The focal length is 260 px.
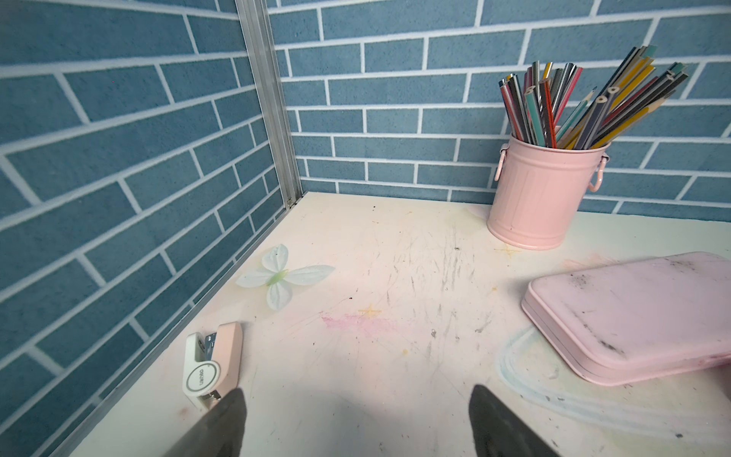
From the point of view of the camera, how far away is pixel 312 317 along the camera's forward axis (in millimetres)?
271

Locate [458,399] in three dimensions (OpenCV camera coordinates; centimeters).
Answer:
(8.0, 10.8, 19.8)

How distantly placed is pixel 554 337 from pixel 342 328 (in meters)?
0.188

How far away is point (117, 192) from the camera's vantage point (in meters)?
0.255

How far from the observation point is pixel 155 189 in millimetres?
291

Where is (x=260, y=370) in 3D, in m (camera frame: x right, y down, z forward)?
(-0.084, 0.100, 0.228)

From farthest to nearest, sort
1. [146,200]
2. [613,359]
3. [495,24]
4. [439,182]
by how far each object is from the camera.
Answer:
[439,182] → [495,24] → [146,200] → [613,359]

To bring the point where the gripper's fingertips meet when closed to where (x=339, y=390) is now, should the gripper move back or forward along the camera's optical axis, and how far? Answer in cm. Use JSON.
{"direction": "forward", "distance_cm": 11.7}

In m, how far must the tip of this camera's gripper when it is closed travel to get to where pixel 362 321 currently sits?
0.168

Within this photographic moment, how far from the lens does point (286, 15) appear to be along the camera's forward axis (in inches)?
15.47

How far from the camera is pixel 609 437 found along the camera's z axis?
0.174m

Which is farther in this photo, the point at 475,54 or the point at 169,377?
the point at 475,54

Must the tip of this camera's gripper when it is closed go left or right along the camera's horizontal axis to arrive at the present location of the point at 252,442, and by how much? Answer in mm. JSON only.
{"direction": "left", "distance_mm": 74}

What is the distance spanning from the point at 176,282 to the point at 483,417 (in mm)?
368

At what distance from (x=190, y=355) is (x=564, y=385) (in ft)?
0.989

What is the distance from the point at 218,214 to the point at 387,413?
1.115ft

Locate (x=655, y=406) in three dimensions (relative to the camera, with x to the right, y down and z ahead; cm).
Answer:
(21.9, 10.6, 18.6)

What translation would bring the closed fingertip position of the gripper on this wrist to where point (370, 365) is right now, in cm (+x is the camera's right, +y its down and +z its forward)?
(1.4, 4.4, 13.1)

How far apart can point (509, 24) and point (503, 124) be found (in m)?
0.112

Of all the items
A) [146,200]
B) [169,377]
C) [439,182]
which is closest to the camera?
[169,377]

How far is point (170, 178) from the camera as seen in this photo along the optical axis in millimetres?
307

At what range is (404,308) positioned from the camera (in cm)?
27.0

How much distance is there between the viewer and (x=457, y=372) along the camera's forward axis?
0.215m

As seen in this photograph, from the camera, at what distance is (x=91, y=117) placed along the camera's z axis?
0.231 metres

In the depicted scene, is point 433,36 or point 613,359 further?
point 433,36

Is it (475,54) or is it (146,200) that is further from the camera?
(475,54)

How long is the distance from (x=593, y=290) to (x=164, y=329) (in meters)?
0.468
